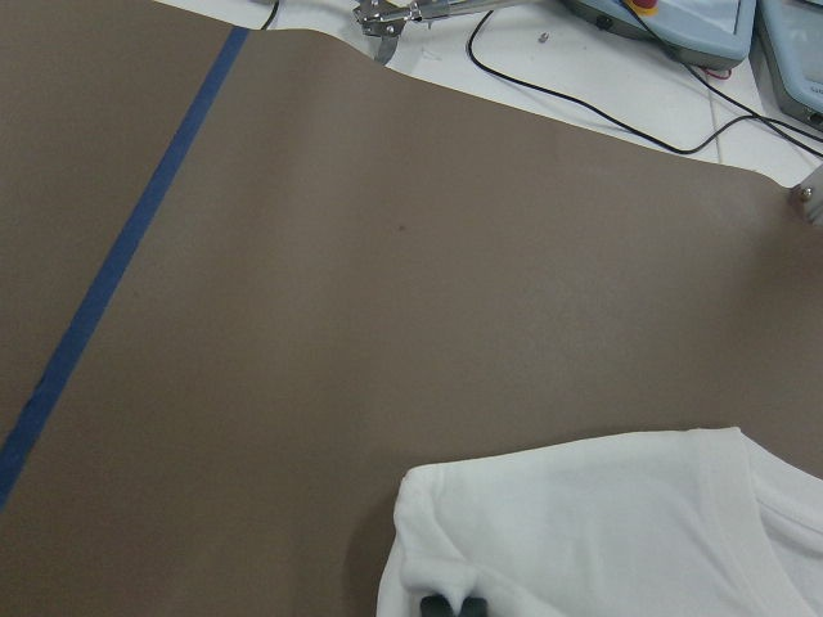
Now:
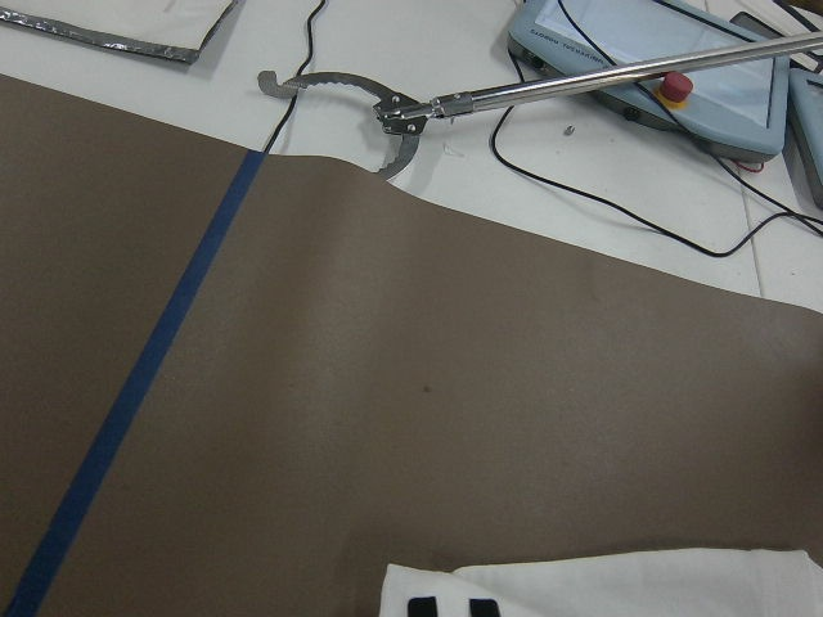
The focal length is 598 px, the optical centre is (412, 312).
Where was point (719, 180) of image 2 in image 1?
[688, 86]
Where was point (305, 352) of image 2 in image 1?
[292, 194]
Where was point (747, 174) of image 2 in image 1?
[715, 80]
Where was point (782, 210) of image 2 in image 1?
[747, 113]
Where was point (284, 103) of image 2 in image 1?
[267, 8]
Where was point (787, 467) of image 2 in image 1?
[727, 299]
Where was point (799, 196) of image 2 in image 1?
[764, 101]
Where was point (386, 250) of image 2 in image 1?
[364, 113]
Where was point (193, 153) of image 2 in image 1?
[182, 27]
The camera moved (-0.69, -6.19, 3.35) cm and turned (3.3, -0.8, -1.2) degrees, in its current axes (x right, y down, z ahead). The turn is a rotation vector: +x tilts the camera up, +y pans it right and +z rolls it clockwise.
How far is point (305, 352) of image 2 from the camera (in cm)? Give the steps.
Same point in image 1: (292, 194)
Lens distortion: small
With the camera's turn undone = (292, 194) rotated by (-3.3, 0.8, 1.2) degrees = (304, 227)
Parallax in y = 227 - 352 = -125 px
Pixels from centre = 227 - 312 = -85 px
Depth = (focal length * move down - pixels from centre * move ahead) / parallax = (598 * (-6.19) - (-85) * 3.35) / (-125) = (-3701.62 - (-284.75)) / (-125) = -3416.87 / (-125) = 27.3 cm
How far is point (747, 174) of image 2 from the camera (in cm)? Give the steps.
Same point in image 1: (715, 80)
Lens distortion: small
With the camera's turn undone = (715, 80) rotated by (-3.3, 0.8, 1.2) degrees = (724, 124)
Parallax in y = 124 - 174 = -50 px
Pixels from centre = 124 - 312 = -188 px
Depth = (focal length * move down - pixels from centre * move ahead) / parallax = (598 * (-6.19) - (-188) * 3.35) / (-50) = (-3701.62 - (-629.8)) / (-50) = -3071.82 / (-50) = 61.4 cm
